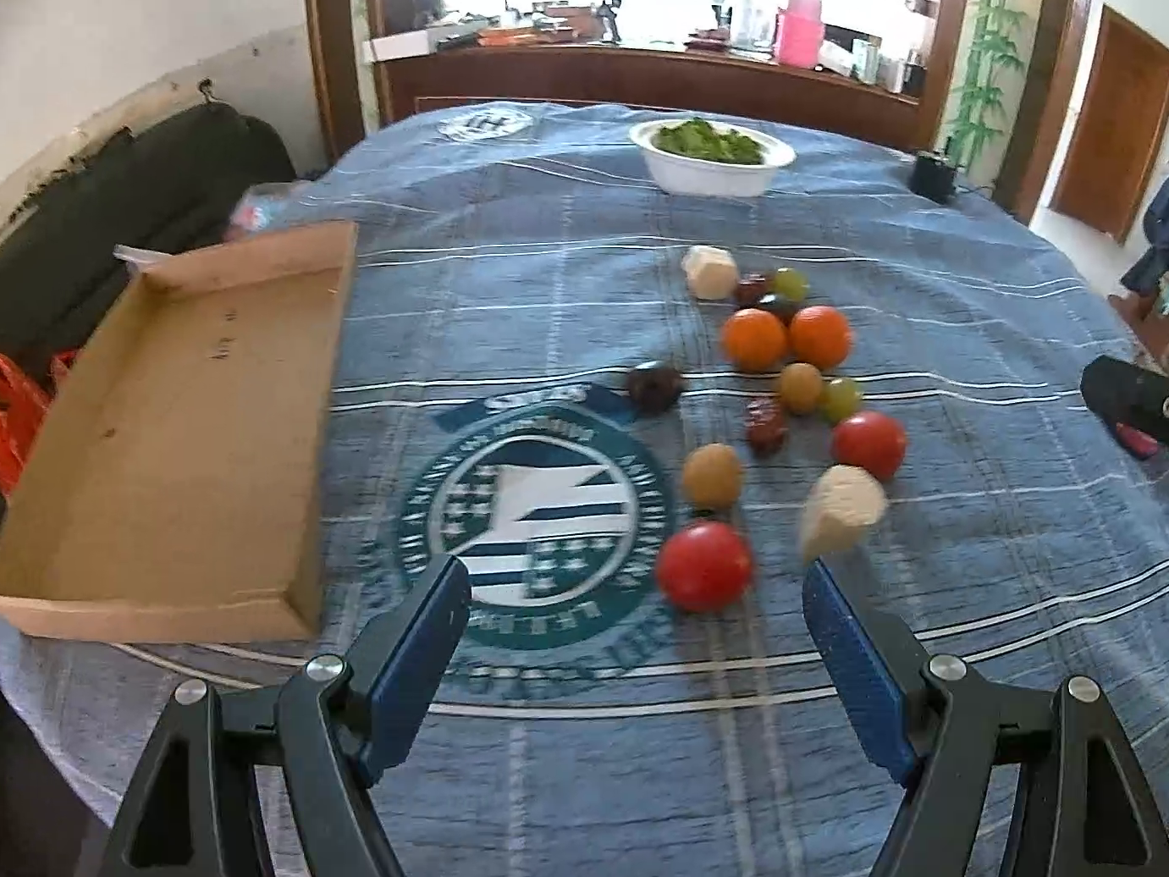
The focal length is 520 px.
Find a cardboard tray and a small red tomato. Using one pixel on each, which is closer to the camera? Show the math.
Cardboard tray: pixel (230, 355), depth: about 25.5 cm
Small red tomato: pixel (706, 565), depth: about 17.2 cm
Depths: 17.2 < 25.5
Closer: small red tomato
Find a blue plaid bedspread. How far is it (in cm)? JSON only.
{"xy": [621, 772], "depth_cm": 13.7}
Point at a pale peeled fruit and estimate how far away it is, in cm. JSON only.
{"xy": [710, 271], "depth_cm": 31.3}
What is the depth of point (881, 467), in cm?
21.6
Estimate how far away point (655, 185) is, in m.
0.446
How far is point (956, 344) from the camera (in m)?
0.312
